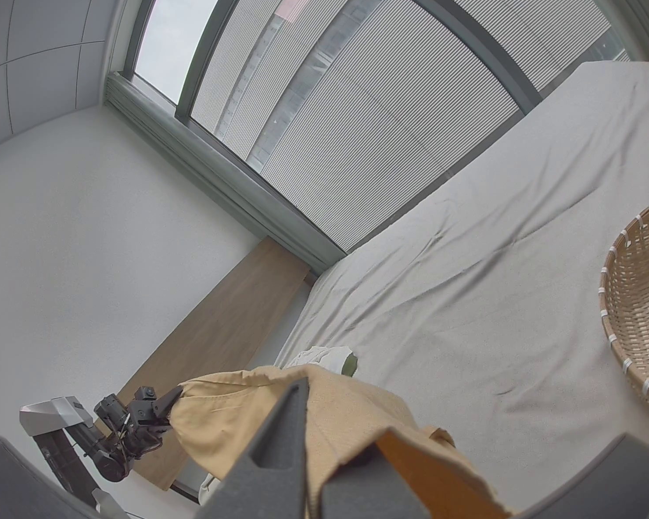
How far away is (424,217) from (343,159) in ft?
1.93

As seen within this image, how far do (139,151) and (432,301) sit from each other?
205.9 centimetres

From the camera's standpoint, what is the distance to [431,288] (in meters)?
0.56

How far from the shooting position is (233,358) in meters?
1.01

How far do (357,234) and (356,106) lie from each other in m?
0.76

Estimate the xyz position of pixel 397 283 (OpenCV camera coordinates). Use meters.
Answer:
(0.238, 0.077, 0.723)

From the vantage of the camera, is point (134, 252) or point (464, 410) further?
point (134, 252)

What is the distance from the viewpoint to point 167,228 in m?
1.21

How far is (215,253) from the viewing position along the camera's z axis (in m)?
1.34

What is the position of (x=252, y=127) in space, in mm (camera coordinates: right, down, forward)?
(-455, -847, 1300)

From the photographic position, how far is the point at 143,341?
83.4 cm

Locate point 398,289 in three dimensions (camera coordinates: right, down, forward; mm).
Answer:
(231, 93, 696)

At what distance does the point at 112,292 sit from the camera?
84.3 cm

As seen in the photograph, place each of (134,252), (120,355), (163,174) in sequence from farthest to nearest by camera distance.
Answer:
(163,174) > (134,252) > (120,355)

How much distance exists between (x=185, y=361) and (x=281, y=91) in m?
1.49

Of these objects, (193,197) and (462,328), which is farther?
(193,197)

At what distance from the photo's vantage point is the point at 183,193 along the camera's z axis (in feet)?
4.59

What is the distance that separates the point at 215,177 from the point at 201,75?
743 mm

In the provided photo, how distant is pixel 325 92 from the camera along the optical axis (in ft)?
3.43

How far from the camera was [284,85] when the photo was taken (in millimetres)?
1080

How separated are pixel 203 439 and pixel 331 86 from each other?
1.39 m

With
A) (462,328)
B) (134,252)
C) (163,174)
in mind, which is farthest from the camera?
(163,174)

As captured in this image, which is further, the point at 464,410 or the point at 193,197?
the point at 193,197
